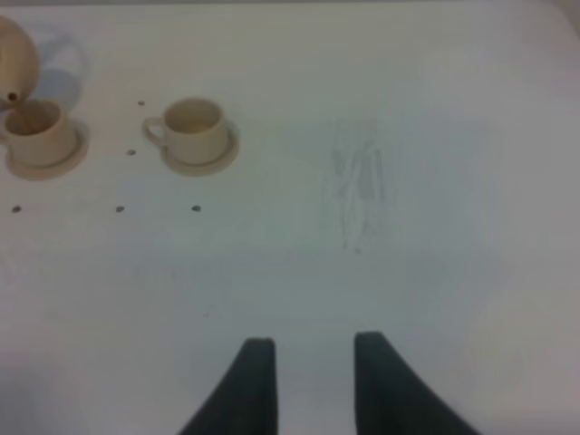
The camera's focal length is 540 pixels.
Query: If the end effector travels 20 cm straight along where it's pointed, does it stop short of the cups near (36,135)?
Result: yes
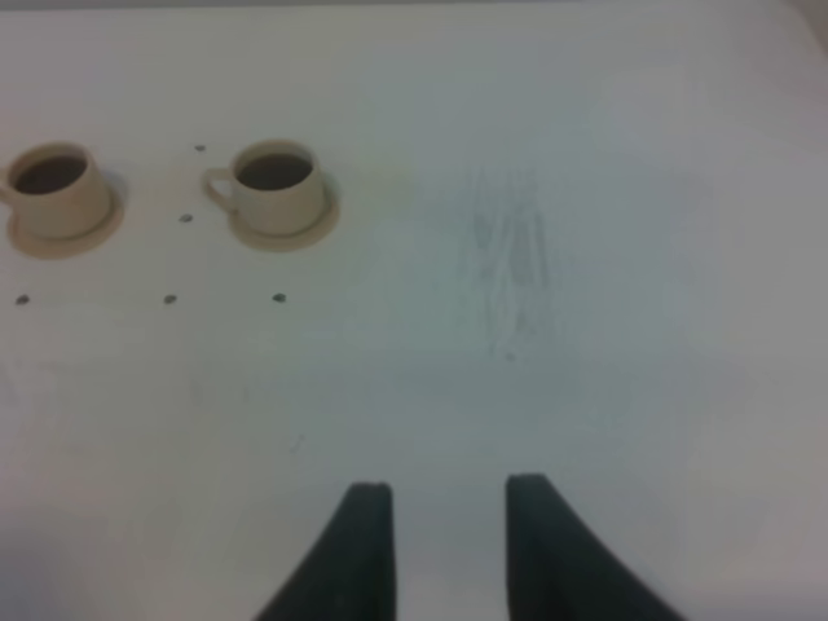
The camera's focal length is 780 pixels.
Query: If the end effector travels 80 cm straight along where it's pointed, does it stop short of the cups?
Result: no
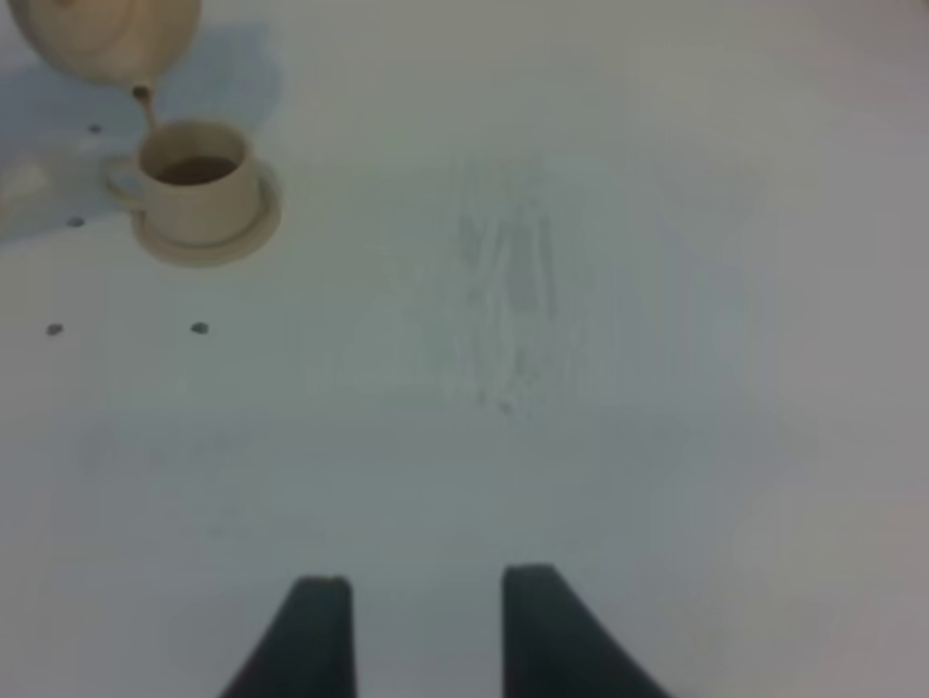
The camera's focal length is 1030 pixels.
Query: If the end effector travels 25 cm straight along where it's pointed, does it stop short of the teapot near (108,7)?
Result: yes
